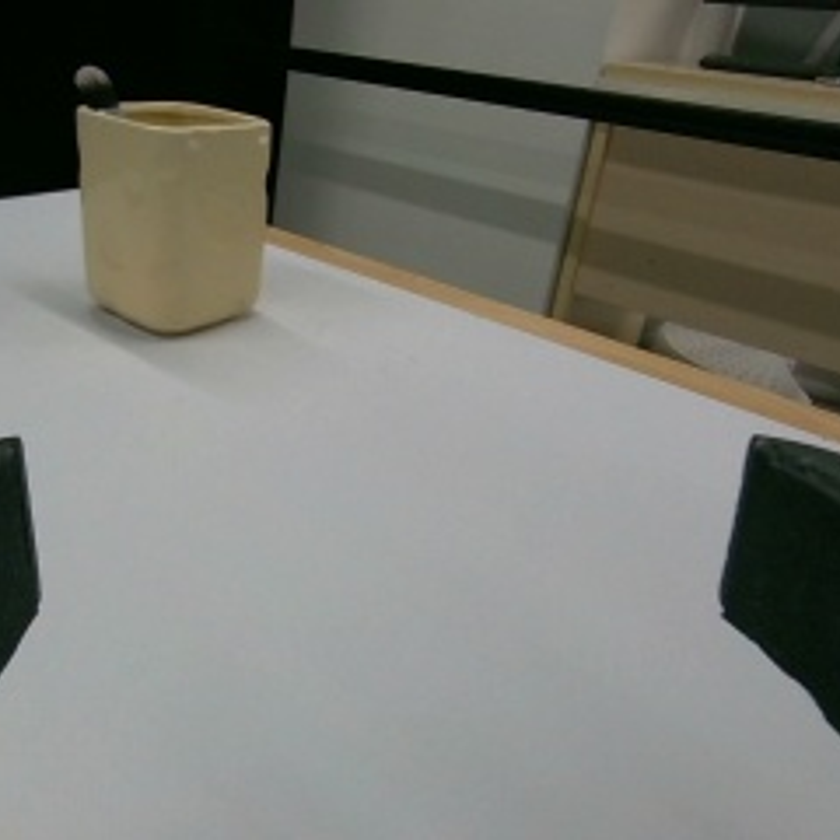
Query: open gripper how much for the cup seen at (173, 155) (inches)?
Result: 3.8
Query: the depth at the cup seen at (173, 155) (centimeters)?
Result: 36.4
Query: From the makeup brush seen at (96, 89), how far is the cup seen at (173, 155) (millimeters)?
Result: 80
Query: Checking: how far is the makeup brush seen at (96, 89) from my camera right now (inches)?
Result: 15.9
